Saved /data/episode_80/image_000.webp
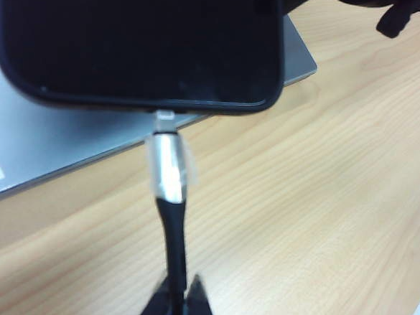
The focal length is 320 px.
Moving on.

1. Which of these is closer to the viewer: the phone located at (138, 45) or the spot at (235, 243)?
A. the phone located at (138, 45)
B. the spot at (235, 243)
A.
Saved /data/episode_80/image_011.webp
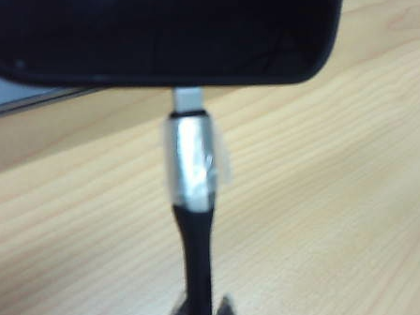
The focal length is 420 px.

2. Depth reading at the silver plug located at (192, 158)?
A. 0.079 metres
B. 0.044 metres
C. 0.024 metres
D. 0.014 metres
A.
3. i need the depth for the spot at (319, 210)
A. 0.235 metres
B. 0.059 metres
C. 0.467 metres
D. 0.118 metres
A.
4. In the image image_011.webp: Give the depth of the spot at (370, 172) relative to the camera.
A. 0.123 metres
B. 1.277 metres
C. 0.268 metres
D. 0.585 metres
C.
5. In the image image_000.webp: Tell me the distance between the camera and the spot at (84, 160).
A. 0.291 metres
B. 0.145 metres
B.
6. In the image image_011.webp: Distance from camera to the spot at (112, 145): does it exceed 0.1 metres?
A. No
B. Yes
B.
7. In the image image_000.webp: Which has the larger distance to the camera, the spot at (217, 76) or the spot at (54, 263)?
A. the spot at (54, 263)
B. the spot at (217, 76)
A.
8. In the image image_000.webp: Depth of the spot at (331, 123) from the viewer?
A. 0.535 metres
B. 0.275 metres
B.
